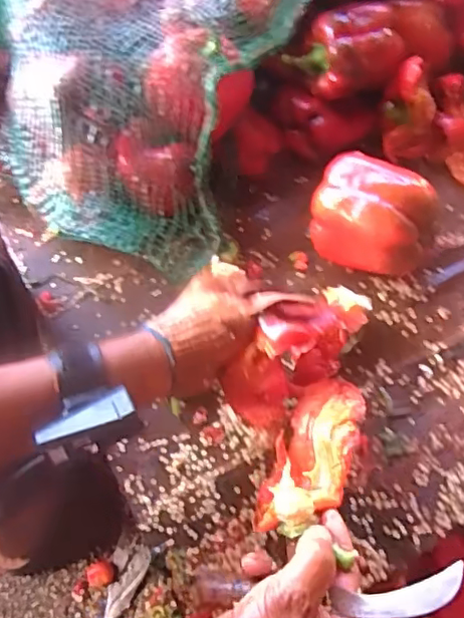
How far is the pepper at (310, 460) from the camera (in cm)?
43.5
